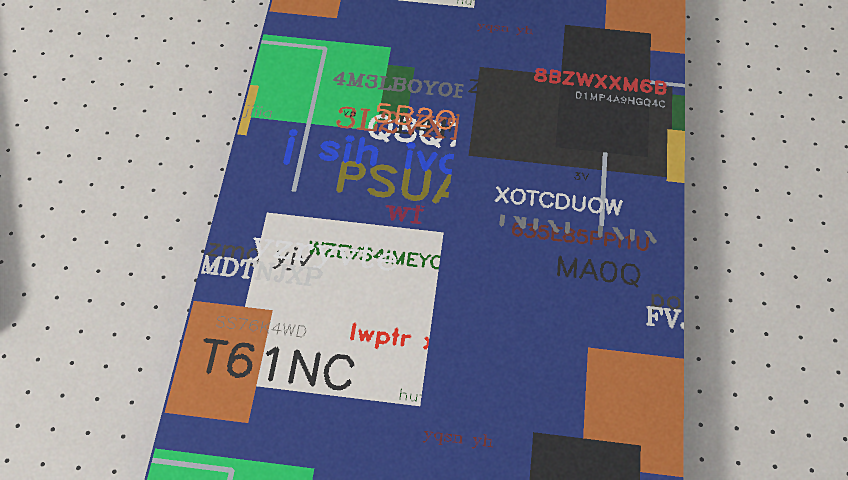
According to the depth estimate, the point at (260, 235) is 29.7 centimeters from the camera.
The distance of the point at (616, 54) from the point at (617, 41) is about 0.5 centimeters.
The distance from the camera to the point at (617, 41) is 33.2 centimeters.
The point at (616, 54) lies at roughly 33.0 centimeters from the camera.
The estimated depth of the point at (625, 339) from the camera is 28.2 centimeters.
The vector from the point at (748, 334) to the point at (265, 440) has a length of 13.8 centimeters.
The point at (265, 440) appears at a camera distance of 26.7 centimeters.
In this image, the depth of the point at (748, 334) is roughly 29.3 centimeters.
